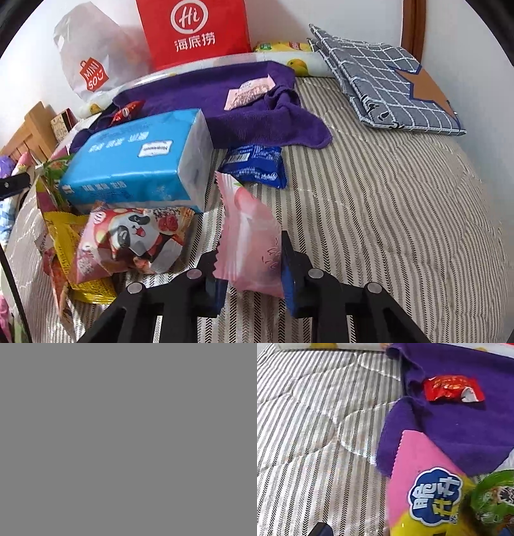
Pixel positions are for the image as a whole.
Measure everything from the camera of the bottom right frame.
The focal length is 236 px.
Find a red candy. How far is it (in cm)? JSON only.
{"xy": [453, 388], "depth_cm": 26.7}
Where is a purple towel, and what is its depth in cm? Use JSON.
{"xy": [506, 409], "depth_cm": 30.7}
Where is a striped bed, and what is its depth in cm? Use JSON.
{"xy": [277, 451], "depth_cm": 20.9}
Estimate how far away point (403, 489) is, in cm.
15.4
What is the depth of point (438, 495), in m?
0.142
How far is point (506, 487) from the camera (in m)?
0.149
